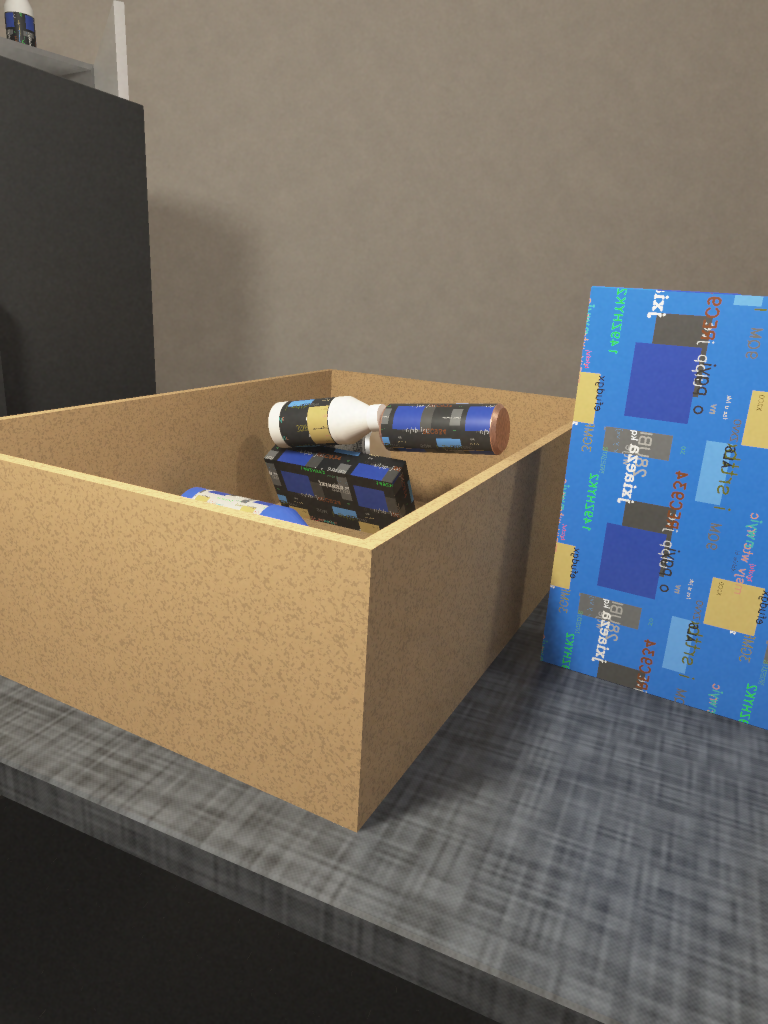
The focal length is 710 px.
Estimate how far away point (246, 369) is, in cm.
292.9
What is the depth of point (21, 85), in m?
0.681
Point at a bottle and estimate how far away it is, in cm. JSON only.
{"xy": [322, 421], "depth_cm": 79.5}
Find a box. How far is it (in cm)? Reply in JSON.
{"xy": [341, 486], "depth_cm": 82.8}
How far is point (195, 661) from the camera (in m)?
0.428
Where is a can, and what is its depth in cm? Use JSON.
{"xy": [445, 428], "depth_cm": 73.8}
